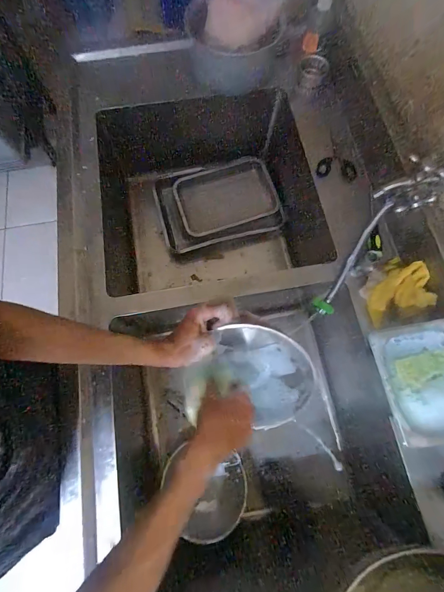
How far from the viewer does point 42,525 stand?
1.673 feet

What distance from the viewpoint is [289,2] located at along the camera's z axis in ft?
2.065

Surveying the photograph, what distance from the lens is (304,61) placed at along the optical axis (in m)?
0.761

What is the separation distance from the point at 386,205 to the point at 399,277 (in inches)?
5.60

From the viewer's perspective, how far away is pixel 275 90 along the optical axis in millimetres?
771

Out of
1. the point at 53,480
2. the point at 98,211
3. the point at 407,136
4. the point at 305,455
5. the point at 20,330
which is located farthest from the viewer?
the point at 305,455

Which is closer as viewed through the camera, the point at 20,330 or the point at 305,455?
the point at 20,330

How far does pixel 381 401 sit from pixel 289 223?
20.80 inches

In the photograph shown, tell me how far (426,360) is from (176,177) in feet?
2.734

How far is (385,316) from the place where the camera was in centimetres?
63.3

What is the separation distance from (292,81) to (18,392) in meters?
0.959

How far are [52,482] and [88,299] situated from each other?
0.413 meters

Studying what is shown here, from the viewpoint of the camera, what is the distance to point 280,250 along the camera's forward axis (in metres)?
0.975

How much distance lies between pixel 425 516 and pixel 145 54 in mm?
1211

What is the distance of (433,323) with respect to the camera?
537mm

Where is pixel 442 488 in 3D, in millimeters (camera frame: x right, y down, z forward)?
(384, 328, 595)

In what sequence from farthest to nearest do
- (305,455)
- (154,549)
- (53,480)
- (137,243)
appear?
(137,243)
(305,455)
(53,480)
(154,549)

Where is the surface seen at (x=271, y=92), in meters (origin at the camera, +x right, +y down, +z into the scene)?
(0.131, -0.555, 0.774)

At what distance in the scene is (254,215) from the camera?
0.957 metres

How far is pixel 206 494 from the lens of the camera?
2.674ft

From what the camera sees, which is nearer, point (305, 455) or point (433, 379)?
point (433, 379)

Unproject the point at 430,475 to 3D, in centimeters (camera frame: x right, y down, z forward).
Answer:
(36.8, 31.3, 60.3)

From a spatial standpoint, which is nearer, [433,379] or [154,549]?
[154,549]
